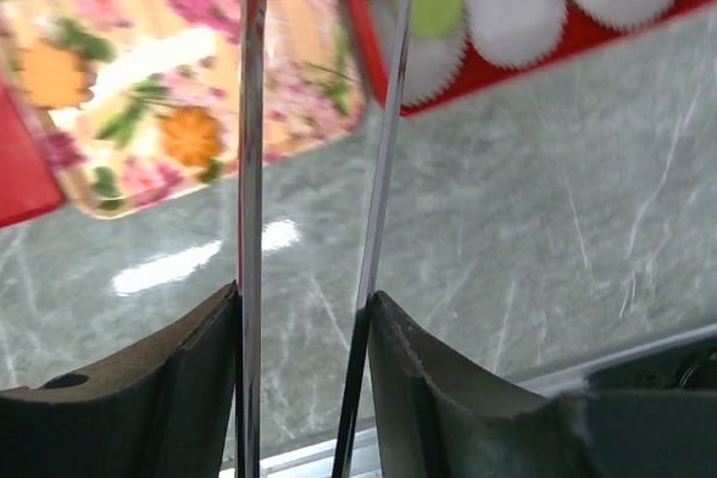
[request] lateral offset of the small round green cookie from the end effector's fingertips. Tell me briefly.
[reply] Maybe 7.2cm right.
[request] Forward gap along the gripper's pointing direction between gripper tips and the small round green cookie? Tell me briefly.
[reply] About 21.5cm.
